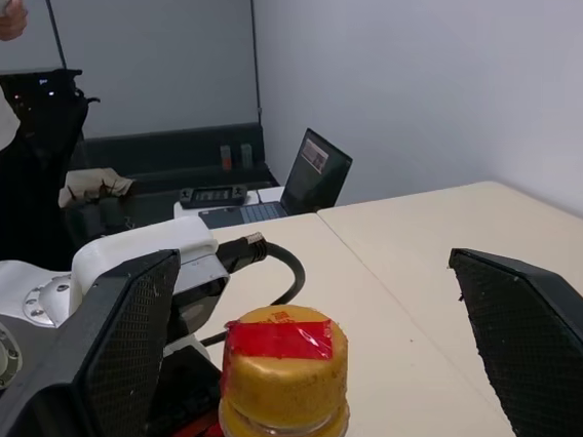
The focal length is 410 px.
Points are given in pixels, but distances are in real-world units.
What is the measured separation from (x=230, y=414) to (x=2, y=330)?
0.168 metres

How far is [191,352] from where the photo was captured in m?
0.167

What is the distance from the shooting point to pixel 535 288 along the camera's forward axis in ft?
0.243

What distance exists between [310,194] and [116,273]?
2.983 ft

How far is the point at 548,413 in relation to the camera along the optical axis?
70 mm

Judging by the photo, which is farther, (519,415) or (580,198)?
(580,198)

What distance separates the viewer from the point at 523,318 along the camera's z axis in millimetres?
76

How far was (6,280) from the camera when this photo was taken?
0.230 m

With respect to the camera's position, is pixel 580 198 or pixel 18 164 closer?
pixel 580 198

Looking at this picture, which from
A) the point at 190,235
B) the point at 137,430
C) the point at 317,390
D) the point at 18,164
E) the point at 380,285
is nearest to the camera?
the point at 137,430

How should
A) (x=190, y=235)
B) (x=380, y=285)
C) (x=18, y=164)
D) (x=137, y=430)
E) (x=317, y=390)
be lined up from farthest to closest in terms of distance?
(x=18, y=164), (x=380, y=285), (x=190, y=235), (x=317, y=390), (x=137, y=430)

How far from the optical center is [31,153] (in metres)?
0.899

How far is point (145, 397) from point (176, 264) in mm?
32

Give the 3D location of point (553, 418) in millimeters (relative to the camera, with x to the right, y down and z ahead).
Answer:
(43, 33, 69)

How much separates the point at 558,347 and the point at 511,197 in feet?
2.539

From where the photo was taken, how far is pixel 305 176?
1.010 meters

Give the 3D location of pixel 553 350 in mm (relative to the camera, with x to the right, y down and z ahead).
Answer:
(43, 22, 68)

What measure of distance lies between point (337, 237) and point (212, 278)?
51.8cm

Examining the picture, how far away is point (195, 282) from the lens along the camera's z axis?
0.473 feet

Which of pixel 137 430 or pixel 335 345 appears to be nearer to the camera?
pixel 137 430

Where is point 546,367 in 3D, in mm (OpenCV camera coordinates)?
(43, 25, 70)

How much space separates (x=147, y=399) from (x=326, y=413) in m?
0.053

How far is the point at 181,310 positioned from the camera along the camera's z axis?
0.148 metres
